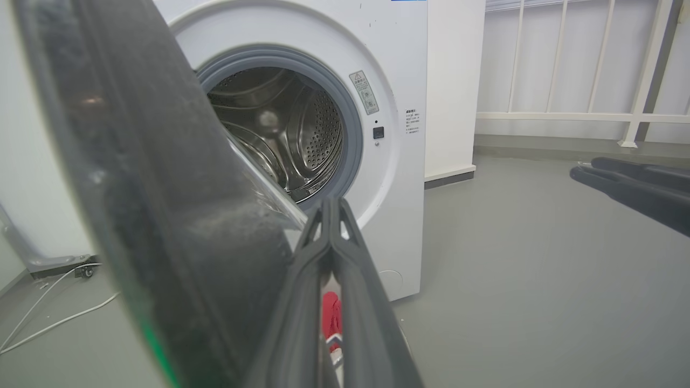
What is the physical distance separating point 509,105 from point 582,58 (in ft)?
1.424

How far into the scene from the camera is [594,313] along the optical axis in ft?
2.020

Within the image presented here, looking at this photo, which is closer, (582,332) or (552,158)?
(582,332)

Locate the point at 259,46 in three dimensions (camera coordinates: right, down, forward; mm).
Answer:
(-132, -224, 414)

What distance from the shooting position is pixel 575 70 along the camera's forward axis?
1430mm

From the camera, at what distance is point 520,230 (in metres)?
0.943

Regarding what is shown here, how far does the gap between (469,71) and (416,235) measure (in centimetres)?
90.2

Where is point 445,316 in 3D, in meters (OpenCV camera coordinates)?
(0.266, 0.332, 0.674)

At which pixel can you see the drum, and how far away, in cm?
(281,140), 85.2 cm

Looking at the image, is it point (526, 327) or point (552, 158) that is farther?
point (552, 158)

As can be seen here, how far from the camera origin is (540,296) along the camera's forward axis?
0.685 metres

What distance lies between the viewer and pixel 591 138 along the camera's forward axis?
152.8cm

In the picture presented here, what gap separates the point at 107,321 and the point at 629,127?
250.1 cm

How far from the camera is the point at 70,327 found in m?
0.753

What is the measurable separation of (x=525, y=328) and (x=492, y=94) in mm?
1567

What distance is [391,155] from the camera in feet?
1.789

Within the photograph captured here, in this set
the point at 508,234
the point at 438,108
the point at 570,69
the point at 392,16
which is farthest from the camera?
the point at 570,69

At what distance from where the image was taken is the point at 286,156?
2.878 ft
